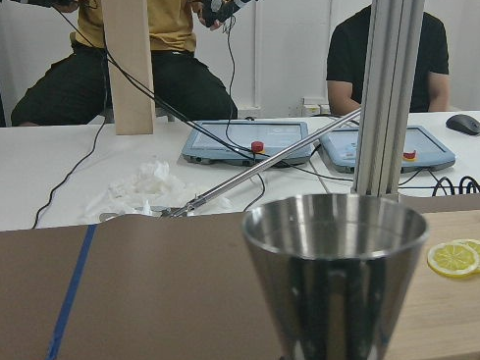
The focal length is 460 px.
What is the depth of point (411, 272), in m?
0.245
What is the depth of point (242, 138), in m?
1.126
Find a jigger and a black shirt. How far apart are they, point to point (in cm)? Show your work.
Jigger: at (326, 299), depth ≈ 23.1 cm
Black shirt: at (349, 39), depth ≈ 167.9 cm
Gap in the image plane ≈ 47.9 cm
Depth gap = 167.9 − 23.1 = 144.8 cm
Total distance = √(gap in the image plane² + depth gap²) = √(47.9² + 144.8²) = 152.5 cm
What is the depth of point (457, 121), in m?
1.330
